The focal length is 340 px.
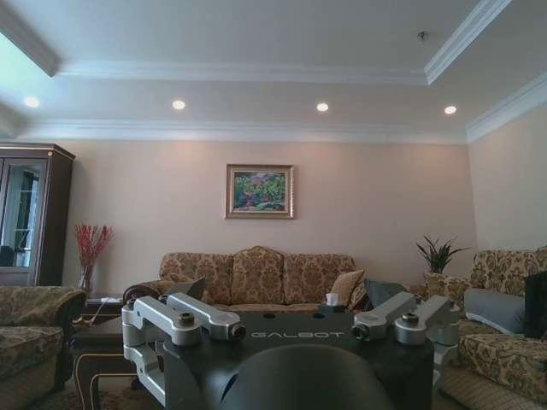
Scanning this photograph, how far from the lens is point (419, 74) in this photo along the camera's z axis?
3112 millimetres

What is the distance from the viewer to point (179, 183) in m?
3.86

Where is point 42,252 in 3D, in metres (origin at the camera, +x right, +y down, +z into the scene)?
(-2.251, 0.442, 3.295)

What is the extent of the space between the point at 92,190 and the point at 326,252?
2760 mm

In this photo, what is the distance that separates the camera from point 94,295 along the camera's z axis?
350.2 cm

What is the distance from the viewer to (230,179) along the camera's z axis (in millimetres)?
3882

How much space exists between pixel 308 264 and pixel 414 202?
155.0 cm

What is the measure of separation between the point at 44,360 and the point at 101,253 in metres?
1.81

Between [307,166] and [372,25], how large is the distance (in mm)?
1748

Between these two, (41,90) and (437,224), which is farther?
(437,224)

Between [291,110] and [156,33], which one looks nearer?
[156,33]

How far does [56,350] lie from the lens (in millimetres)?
2034

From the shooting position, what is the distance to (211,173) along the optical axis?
12.793 ft

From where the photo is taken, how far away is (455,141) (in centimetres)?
408.8

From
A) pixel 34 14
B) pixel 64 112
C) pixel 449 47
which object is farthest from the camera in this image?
pixel 64 112

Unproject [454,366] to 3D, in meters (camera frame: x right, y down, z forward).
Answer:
(1.095, 0.938, 1.947)

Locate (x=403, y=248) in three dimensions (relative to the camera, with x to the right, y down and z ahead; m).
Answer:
(1.556, 0.472, 3.830)

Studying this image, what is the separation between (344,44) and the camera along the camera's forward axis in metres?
2.73

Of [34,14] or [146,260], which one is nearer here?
[34,14]

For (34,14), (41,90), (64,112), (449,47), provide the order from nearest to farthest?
(34,14)
(449,47)
(41,90)
(64,112)

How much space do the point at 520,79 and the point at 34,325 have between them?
4.34 m

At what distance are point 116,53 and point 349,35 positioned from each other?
6.413ft

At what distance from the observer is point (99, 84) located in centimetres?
314.3
